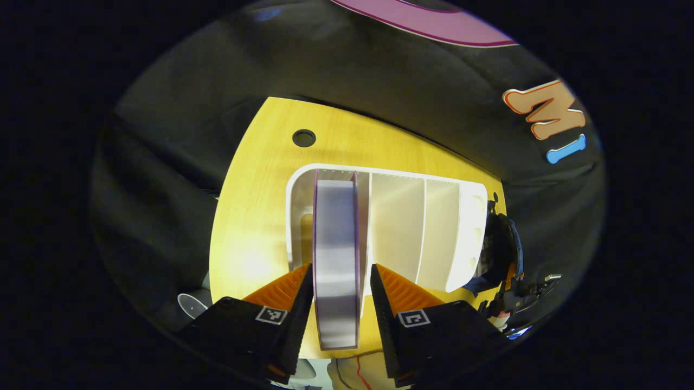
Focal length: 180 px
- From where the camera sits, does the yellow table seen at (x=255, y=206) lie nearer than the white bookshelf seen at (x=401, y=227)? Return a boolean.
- False
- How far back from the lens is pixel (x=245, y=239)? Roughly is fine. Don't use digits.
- Eleven inches.
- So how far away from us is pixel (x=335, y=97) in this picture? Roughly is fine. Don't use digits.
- Thirteen inches.
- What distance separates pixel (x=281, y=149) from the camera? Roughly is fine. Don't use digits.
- Thirteen inches.
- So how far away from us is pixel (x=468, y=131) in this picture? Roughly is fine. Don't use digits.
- Fourteen inches.
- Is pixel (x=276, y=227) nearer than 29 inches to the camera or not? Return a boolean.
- True
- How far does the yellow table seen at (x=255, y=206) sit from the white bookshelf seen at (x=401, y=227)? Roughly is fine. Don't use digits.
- Ten inches.
